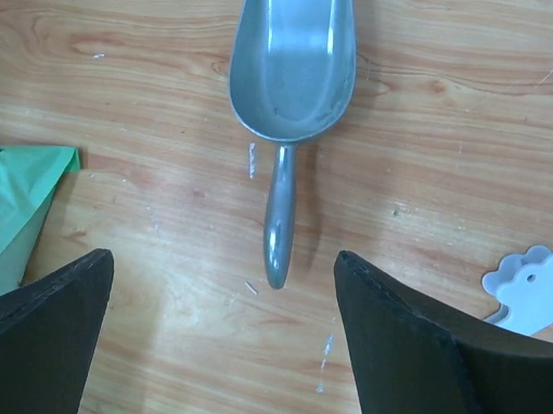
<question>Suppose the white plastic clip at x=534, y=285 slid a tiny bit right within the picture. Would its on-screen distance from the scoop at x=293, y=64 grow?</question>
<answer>Yes.</answer>
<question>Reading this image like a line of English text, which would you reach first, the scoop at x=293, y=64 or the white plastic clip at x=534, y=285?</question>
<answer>The scoop.</answer>
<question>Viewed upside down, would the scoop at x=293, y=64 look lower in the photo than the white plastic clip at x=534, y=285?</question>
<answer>Yes.</answer>
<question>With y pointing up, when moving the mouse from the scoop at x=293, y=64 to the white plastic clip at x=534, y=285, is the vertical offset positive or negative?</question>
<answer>Negative.</answer>
